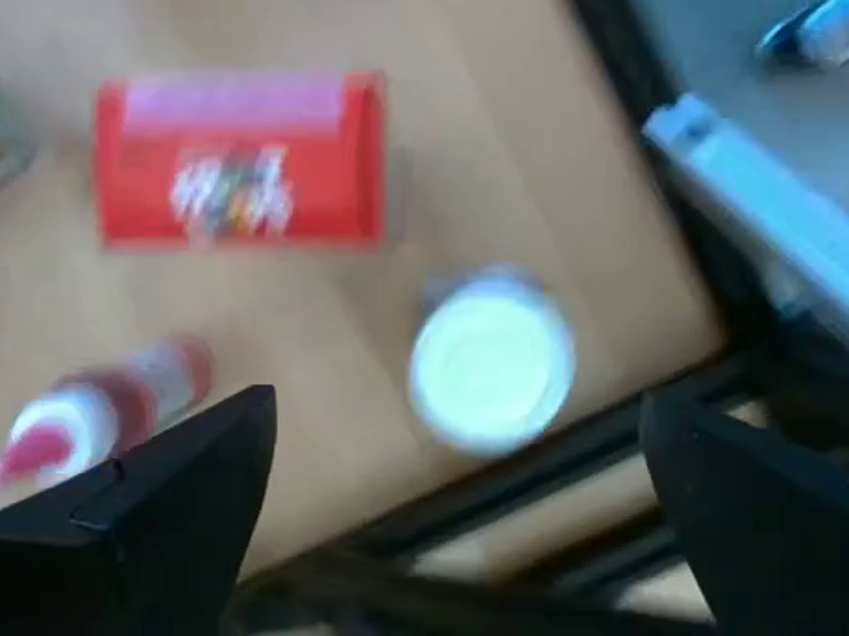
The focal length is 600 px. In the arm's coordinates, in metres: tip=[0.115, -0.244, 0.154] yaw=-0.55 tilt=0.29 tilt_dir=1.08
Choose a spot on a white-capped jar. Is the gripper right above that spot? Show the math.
White-capped jar: at (491, 361)
Where the gripper would land: (443, 365)
Gap right in the image ≈ 0.013 m
Gap up in the image ≈ 0.002 m
Image right, in the arm's axes = (cos(yaw), sin(yaw)) = (cos(-0.55), sin(-0.55)) = (0.853, -0.523)
Image up, in the arm's axes = (-sin(yaw), cos(yaw)) = (0.523, 0.853)
Move = gap right · image right + gap up · image up = 0.013 · (0.853, -0.523) + 0.002 · (0.523, 0.853) = (0.012, -0.005) m
New position = tip + move = (0.115, -0.244) + (0.012, -0.005) = (0.127, -0.249) m
Distance to move = √(0.012² + (-0.005)²) = 0.013 m
Lined up (within 0.02 m)? 0.013 < 0.02, so yes
